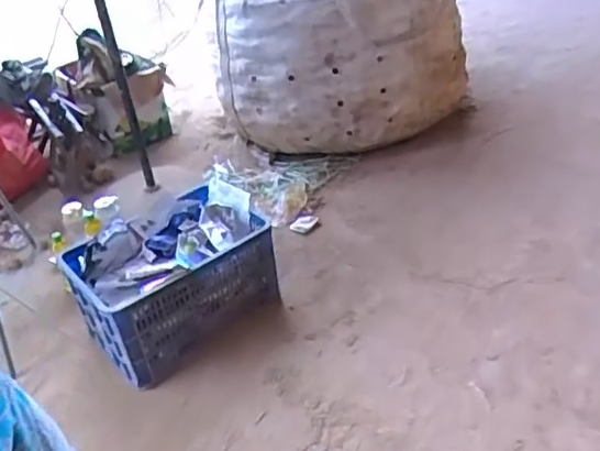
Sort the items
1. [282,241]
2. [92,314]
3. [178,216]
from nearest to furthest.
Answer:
[92,314] → [178,216] → [282,241]

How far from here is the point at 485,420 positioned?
1.46 meters

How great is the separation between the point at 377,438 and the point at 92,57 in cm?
181.5

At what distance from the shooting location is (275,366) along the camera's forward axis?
167.0 centimetres

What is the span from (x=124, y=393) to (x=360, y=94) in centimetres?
133.7

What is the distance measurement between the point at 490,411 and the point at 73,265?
3.664ft

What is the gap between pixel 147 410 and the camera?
5.166 feet

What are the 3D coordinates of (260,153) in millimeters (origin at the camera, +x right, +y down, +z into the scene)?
(-160, -296, 2572)

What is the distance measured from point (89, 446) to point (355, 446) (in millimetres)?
654

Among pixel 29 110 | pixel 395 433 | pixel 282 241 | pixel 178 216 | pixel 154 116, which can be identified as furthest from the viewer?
pixel 154 116

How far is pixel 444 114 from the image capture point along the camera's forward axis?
260.5 cm

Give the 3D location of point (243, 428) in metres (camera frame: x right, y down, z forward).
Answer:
(-0.136, 0.486, 1.501)

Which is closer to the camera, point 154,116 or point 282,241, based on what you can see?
point 282,241

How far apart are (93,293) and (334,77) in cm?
116.7

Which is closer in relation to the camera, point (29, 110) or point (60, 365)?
point (60, 365)

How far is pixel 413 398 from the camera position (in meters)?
1.53

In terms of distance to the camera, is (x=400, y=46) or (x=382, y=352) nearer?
(x=382, y=352)

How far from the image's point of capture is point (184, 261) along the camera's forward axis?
1.71 meters

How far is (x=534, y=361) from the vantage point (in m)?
1.57

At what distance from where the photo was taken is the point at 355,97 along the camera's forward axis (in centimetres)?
231.5

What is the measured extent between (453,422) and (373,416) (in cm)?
18.7

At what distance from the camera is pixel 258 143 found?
99.94 inches

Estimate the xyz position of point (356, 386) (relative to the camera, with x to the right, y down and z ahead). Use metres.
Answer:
(0.141, 0.400, 1.555)
